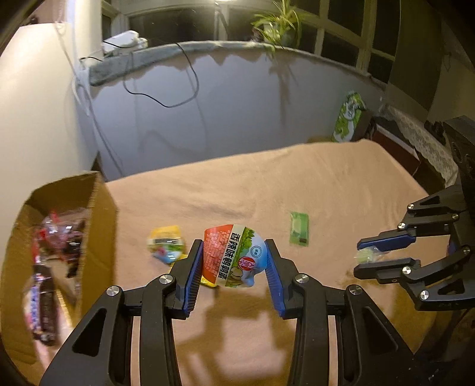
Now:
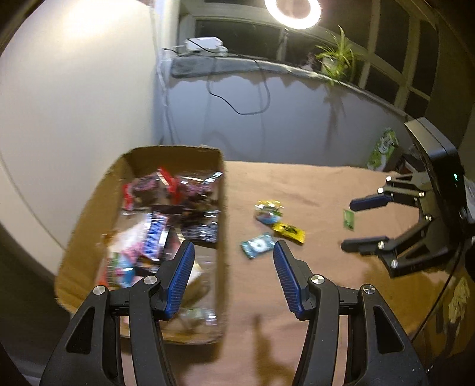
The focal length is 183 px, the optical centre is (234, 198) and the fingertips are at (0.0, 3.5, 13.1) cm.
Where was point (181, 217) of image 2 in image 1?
[68, 269]
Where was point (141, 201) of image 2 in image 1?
[45, 251]
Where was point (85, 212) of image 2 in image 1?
[4, 276]
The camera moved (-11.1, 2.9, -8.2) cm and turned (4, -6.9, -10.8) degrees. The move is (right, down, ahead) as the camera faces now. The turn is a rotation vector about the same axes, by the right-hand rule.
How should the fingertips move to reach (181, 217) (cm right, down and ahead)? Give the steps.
Same point in image 1: (68, 269)
Lens distortion: too large to triangulate
Depth: about 22.3 cm
Right of the camera: about -6.6 cm
Down from the camera: about 2.4 cm
Offset = (right, down, depth) - fingertips = (-6.6, 2.4, 22.3) - (0.0, 3.5, 13.1) = (-6.6, -1.1, 9.2) cm
Between the fingers? no
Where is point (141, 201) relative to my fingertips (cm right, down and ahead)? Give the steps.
Same point in image 1: (45, 251)
Lens distortion: too large to triangulate
Depth: about 24.3 cm
Right of the camera: about -13.6 cm
Down from the camera: about 0.5 cm
Offset = (right, down, depth) - fingertips = (-13.6, 0.5, 24.3) - (0.0, 3.5, 13.1) = (-13.6, -3.0, 11.2) cm
Between the fingers? no
